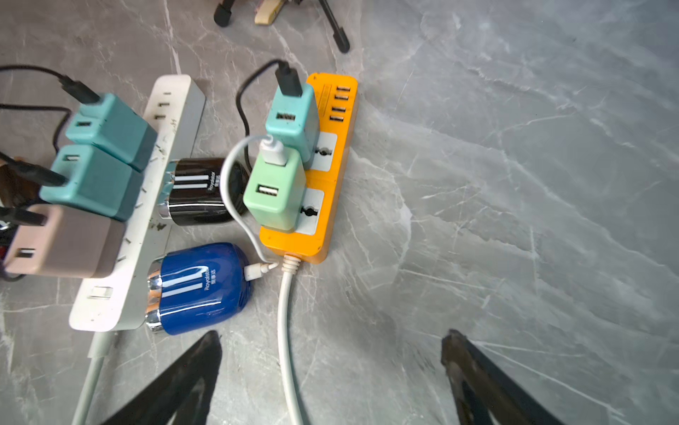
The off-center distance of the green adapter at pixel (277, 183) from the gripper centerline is 3.3cm to the left.
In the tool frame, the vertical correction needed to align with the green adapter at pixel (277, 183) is 3.8cm up.
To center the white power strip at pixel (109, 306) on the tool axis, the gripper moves 16.5cm to the left and 5.1cm down.
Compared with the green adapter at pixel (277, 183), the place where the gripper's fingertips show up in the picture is lower.
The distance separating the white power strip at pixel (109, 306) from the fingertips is 18.3cm.
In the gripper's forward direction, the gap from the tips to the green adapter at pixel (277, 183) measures 6.6cm.
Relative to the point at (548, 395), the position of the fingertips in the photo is higher.
